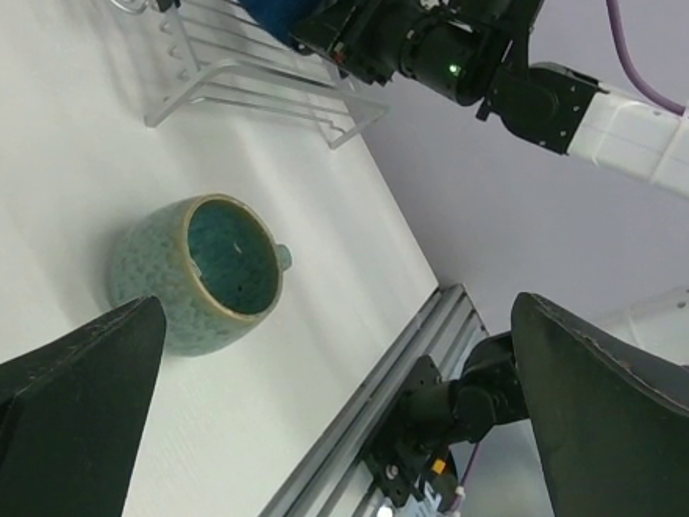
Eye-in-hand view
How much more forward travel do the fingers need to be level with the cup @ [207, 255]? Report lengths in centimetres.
It's 19.7 cm.

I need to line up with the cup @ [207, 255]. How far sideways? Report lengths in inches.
Estimate: 3.8 in left.

